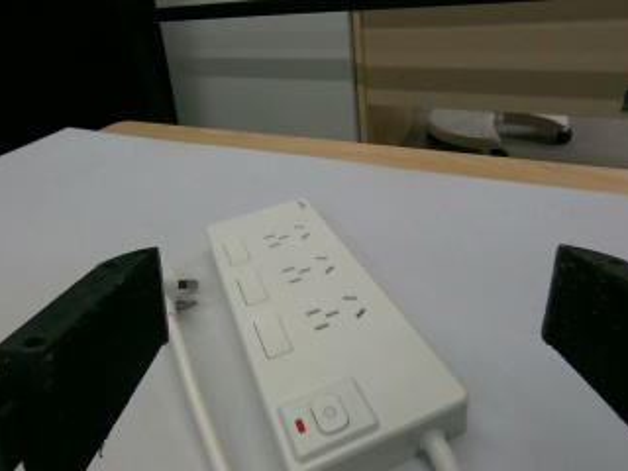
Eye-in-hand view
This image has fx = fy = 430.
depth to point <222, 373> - 24 cm.
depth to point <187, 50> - 171 cm.
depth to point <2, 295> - 33 cm.
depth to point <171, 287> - 27 cm.
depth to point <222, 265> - 29 cm.
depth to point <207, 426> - 20 cm.
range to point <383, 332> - 22 cm.
